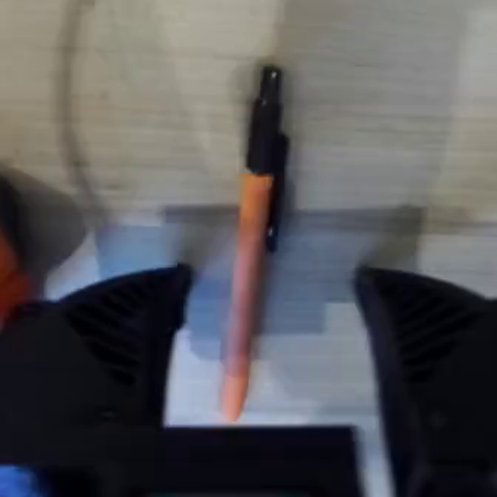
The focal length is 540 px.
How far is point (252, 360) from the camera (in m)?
0.229
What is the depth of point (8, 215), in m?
0.194
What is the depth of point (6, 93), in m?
0.182
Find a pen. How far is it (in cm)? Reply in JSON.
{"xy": [268, 142], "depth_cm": 18.1}
